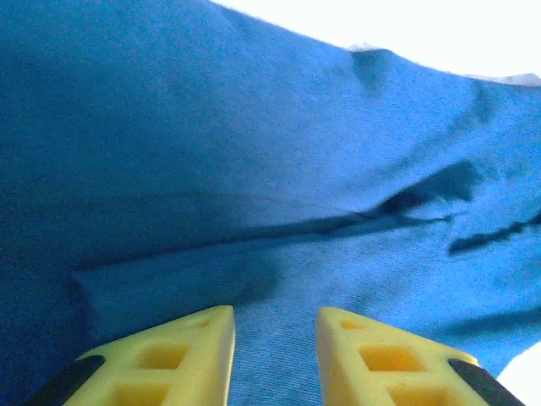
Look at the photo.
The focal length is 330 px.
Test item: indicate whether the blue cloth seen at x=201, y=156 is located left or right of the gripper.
I'm going with left.
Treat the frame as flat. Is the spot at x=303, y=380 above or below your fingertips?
In the frame, the spot at x=303, y=380 is below the fingertips.
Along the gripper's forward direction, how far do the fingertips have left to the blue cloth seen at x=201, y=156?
About 1.3cm, forward only.
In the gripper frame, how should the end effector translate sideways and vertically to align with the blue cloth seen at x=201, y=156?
Move 1.9cm to the left and 4.5cm up.
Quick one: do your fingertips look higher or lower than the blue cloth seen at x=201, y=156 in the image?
In the image, the fingertips appear lower than the blue cloth seen at x=201, y=156.
